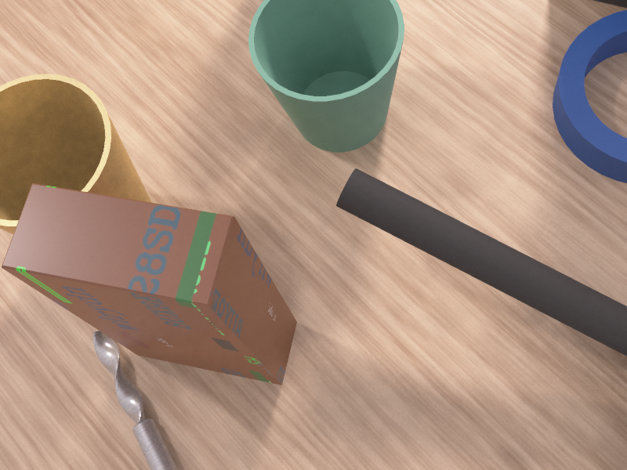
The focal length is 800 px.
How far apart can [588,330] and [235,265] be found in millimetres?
182

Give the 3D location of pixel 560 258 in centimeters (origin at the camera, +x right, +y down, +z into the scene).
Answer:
(13.8, 1.3, 44.6)

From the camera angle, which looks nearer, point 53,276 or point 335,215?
point 53,276

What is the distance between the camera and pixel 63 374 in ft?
1.511

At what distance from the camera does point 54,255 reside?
309 millimetres

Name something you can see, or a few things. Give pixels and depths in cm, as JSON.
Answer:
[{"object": "box", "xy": [155, 280], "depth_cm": 30.0}, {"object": "cup", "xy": [330, 65], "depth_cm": 49.9}]

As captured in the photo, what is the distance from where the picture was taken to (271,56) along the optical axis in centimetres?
45.3

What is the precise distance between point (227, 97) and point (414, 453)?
9.77 inches

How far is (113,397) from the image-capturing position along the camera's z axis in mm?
452

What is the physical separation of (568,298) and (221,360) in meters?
0.174

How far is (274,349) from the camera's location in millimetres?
409

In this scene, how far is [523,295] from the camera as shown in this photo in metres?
0.390

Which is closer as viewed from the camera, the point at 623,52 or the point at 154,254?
the point at 154,254

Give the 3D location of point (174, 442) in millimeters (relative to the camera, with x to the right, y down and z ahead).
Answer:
(-76, 114, 438)

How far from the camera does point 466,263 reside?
15.45 inches

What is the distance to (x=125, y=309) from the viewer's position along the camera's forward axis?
336 millimetres

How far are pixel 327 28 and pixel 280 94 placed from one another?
0.077 m

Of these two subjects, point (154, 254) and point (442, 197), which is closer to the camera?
point (154, 254)
